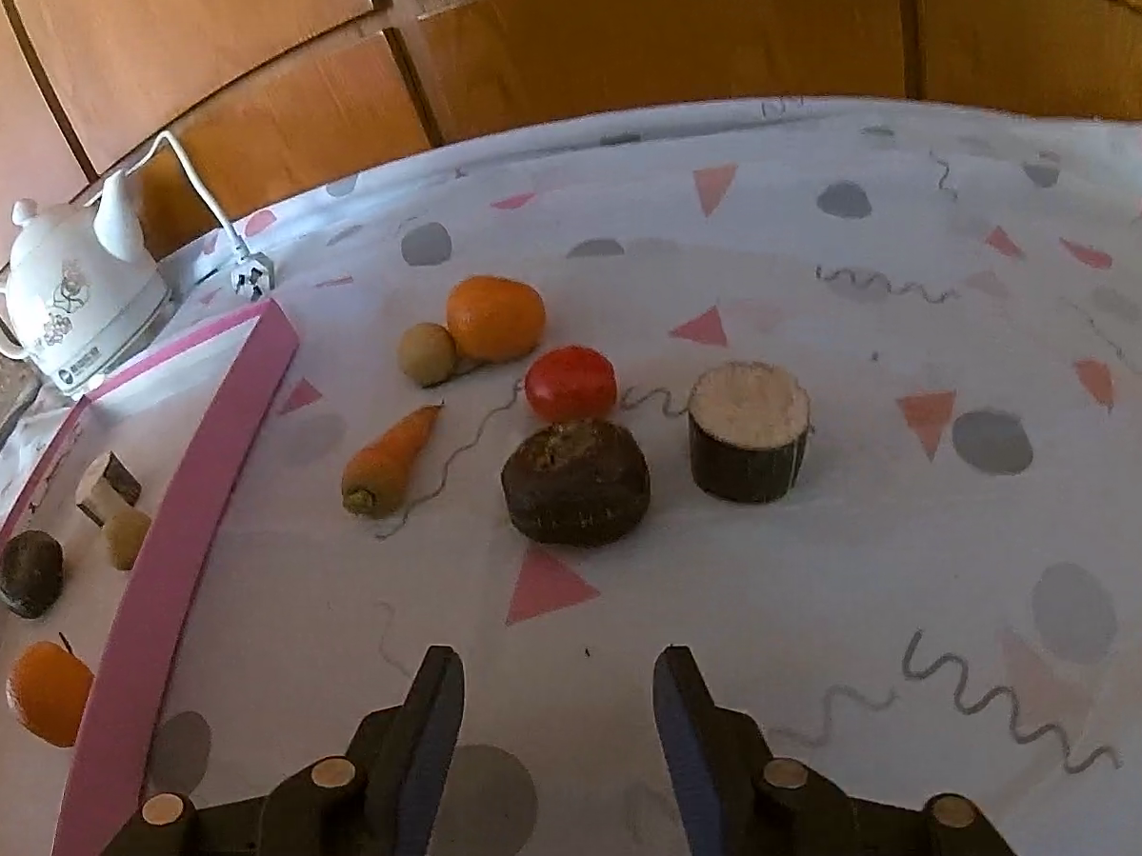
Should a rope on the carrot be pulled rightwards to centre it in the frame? Yes.
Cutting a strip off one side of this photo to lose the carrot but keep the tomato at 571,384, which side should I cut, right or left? Left.
